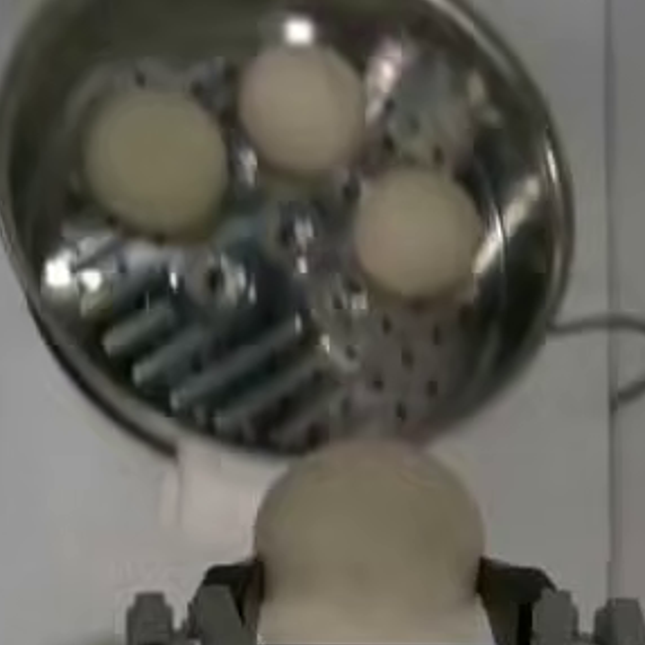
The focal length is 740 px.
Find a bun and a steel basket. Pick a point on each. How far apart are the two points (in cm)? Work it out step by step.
Bun: pixel (366, 533), depth ≈ 21.6 cm
Steel basket: pixel (283, 201), depth ≈ 43.9 cm
Difference across the image ≈ 16.2 cm
Depth difference = 43.9 - 21.6 = 22.3 cm
Total distance = √(difference across the image² + depth difference²) = √(16.2² + 22.3²) = 27.6 cm
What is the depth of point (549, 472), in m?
0.597
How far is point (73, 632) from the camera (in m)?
0.493
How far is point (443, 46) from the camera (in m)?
0.433
